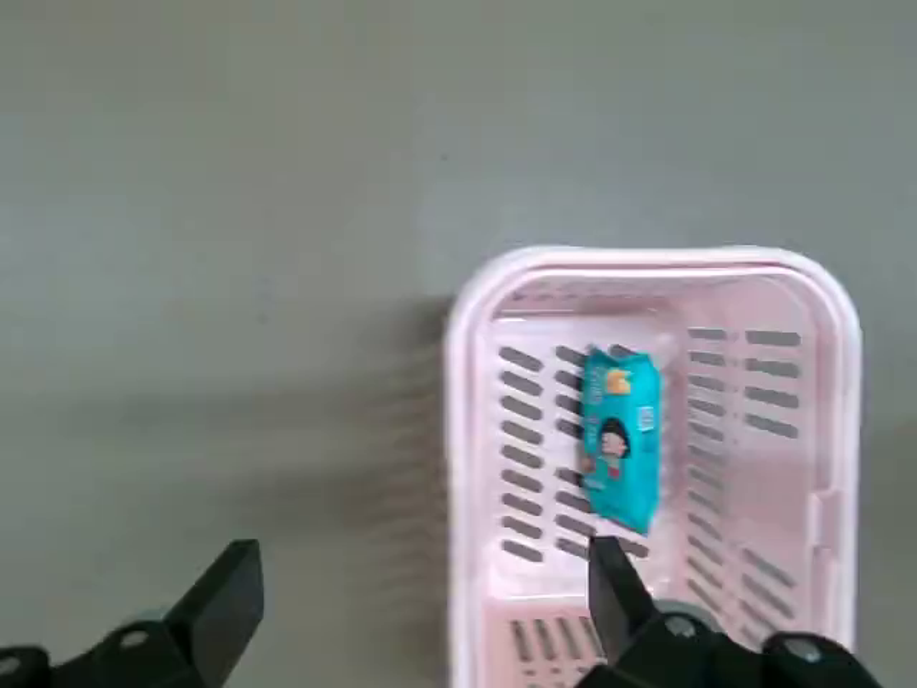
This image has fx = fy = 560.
Next target the basket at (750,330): what gripper-frame move gets the fingertips there, in centimetres? Leave out the unit. Use signs: + is right and up and forward.
=> [18.0, 4.4, 18.0]
What is the lateral distance, with direction, from the gripper tips to the teal packet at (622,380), in centimetres? Leave out the unit. Use signs: + is right.
=> 11.5
If we only count the gripper's forward direction, how far is the teal packet from the fingertips, in centimetres? Leave out the unit.
=> 21.5
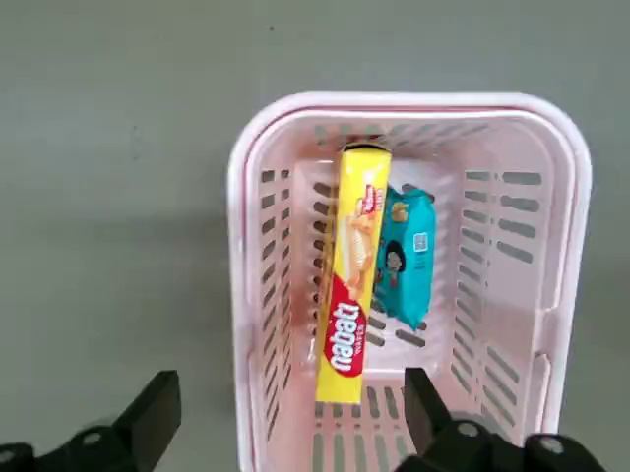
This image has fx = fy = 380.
Next target the pink basket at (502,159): what gripper-frame move gets the fingertips there, in centimetres? Leave out the unit. Count right and up and forward as positive.
=> [13.8, 9.6, 12.2]
What is the lateral distance, with direction, from the gripper tips to the teal packet, in centimetres? Leave out the unit. Positive means right.
=> 8.2
If we only count the gripper's forward direction, how far is the snack at (346,297) from the fingertips, in centimetres? Leave out the unit.
=> 12.3
